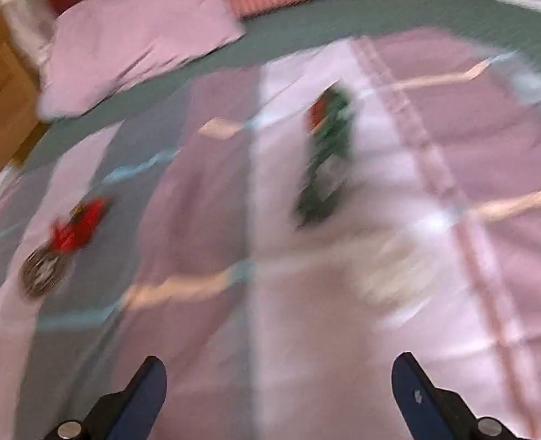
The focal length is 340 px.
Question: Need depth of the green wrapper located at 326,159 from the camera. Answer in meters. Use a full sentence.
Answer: In this image, the depth of the green wrapper located at 326,159 is roughly 0.252 meters.

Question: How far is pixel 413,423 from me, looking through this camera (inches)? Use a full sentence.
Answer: In camera coordinates, pixel 413,423 has a depth of 3.3 inches.

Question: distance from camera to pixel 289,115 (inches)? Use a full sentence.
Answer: Pixel 289,115 appears at a camera distance of 14.6 inches.

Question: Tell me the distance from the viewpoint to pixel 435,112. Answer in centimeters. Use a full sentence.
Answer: In camera coordinates, pixel 435,112 has a depth of 30.2 centimeters.

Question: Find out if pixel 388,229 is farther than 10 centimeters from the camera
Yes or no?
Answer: yes

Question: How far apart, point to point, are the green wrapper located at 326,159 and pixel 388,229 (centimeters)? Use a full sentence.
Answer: The distance separating the green wrapper located at 326,159 and pixel 388,229 is roughly 6.9 centimeters.

